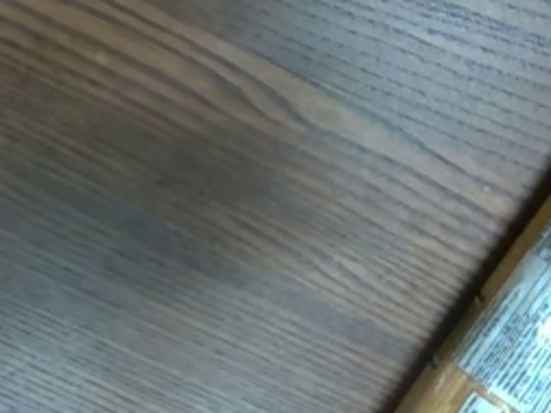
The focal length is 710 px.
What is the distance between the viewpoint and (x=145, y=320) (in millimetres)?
269

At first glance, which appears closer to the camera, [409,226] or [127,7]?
[127,7]

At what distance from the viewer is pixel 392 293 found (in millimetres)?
270

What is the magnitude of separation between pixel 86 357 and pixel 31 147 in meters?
0.082

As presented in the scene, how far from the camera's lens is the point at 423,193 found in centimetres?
26.0

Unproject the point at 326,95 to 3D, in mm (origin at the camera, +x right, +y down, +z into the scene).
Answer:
(18, -39, 249)

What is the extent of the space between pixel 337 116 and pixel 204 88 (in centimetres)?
4.8

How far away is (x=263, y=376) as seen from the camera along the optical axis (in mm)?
277

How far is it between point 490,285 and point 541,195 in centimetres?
3.8

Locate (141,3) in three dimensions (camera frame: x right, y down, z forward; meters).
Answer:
(-0.046, -0.069, 0.237)

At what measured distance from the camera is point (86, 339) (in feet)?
0.886

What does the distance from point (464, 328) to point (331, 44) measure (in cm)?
11.2

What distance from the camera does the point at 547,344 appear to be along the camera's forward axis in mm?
244

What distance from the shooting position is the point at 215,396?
0.279m

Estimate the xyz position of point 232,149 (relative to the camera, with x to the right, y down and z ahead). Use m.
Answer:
(-0.015, -0.020, 0.253)

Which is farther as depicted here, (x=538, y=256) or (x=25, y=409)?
(x=25, y=409)

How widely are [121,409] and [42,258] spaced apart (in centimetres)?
6.7

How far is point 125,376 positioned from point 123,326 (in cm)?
2.1

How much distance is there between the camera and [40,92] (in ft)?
0.801

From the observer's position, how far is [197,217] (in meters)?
0.259
